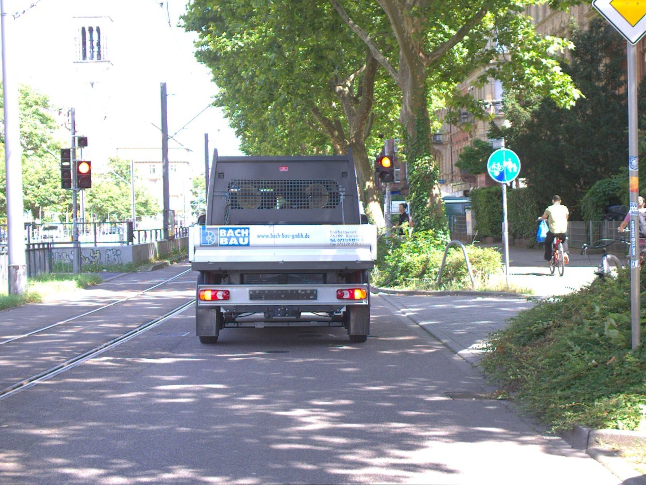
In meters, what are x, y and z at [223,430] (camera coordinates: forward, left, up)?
(9.90, 0.72, -1.33)

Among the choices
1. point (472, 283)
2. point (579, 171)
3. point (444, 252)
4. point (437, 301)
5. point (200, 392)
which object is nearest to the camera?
point (200, 392)

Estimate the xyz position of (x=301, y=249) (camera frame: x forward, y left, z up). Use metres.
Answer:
(15.08, 0.24, -0.08)

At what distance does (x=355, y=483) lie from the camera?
25.5 feet

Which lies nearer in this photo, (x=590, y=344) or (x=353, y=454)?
(x=353, y=454)

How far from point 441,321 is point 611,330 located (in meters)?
9.21

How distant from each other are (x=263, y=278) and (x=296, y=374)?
14.0ft

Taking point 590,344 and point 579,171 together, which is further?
point 579,171

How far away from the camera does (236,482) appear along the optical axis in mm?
7887

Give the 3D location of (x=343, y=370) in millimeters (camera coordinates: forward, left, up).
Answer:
(13681, -206, -1256)

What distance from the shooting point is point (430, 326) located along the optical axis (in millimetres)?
19085

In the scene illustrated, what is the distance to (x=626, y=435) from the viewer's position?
873 cm

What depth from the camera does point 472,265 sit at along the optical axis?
2585cm

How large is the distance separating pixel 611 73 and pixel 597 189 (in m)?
4.05

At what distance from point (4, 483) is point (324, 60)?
31.2 m

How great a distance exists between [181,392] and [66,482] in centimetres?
424

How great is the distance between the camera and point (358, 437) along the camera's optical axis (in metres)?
9.30

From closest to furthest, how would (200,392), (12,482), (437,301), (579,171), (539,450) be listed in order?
1. (12,482)
2. (539,450)
3. (200,392)
4. (437,301)
5. (579,171)

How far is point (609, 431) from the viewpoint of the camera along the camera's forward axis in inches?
345

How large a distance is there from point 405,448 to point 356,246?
622cm

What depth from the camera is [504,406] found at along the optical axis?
11.0m

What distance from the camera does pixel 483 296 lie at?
78.9 feet

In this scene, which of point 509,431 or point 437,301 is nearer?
point 509,431
